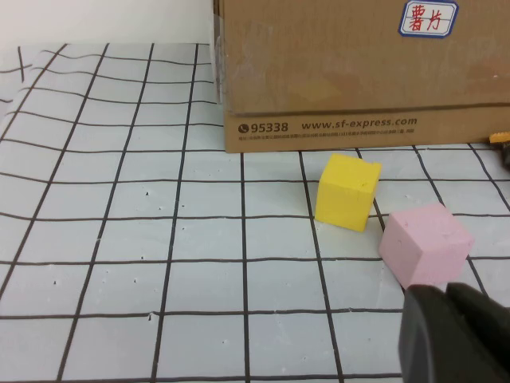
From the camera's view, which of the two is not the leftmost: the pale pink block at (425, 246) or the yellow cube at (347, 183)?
the pale pink block
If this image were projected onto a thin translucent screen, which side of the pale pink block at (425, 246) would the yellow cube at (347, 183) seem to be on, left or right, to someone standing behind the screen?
right
